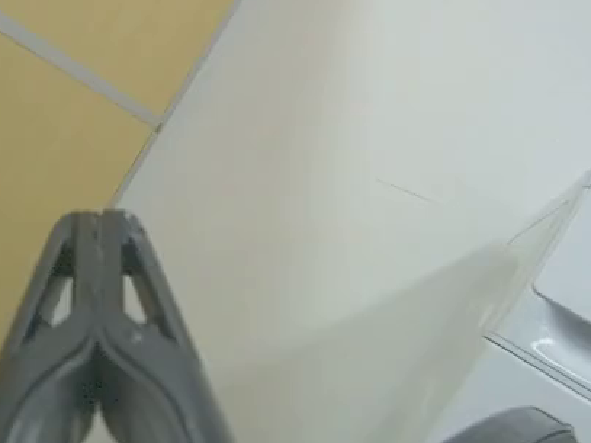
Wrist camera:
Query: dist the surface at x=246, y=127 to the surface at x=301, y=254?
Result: 21.2 cm
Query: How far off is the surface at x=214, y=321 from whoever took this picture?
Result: 105.8 cm
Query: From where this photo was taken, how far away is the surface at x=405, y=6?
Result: 107.4 cm
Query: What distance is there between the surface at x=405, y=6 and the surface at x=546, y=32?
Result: 18.4 cm
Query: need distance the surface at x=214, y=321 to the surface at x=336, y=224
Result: 22.5 cm
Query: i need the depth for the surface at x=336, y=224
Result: 105.0 cm
